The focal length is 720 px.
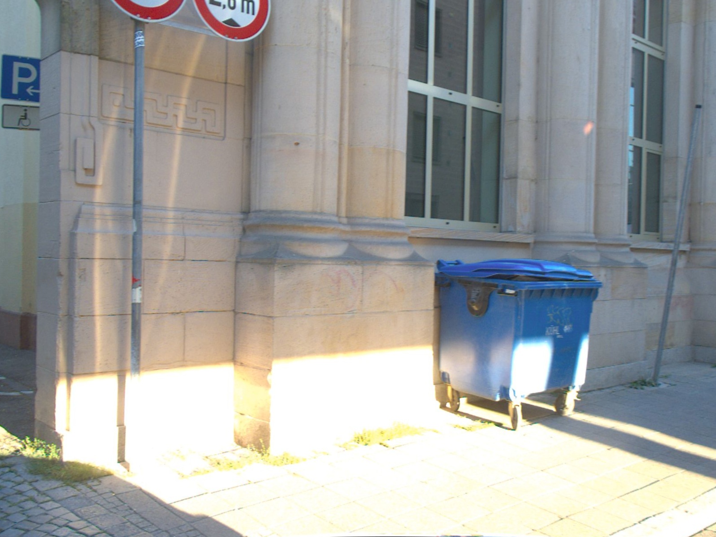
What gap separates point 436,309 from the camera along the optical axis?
5947mm

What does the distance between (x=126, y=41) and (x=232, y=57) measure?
780mm

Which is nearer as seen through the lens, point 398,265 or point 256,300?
point 256,300

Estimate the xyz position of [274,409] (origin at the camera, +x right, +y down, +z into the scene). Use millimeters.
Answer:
(-569, 928, 5009)

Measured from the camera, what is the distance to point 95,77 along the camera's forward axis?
4.71 m

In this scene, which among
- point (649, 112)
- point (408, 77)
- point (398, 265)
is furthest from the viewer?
point (649, 112)

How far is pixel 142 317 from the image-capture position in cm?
463

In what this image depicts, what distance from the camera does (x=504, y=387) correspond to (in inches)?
237

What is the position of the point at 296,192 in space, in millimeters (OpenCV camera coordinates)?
(-439, -517, 5203)

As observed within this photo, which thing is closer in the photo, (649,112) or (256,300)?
(256,300)

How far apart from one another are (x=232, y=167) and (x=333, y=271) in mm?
1056

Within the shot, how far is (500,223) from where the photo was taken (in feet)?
25.8

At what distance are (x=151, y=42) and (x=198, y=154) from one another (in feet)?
2.54

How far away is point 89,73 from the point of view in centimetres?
468

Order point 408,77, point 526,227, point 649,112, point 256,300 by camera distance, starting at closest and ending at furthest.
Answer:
1. point 256,300
2. point 408,77
3. point 526,227
4. point 649,112

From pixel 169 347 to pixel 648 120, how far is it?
7.67m

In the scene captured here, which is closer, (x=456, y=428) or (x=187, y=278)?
(x=187, y=278)

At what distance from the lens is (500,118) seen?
7872 mm

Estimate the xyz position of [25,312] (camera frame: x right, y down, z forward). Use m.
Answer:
(-4.09, 0.51, 9.08)

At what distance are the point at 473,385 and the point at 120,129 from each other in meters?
3.45

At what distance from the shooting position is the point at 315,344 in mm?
5132

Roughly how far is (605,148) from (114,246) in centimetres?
561

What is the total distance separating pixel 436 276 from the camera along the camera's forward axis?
5938 millimetres
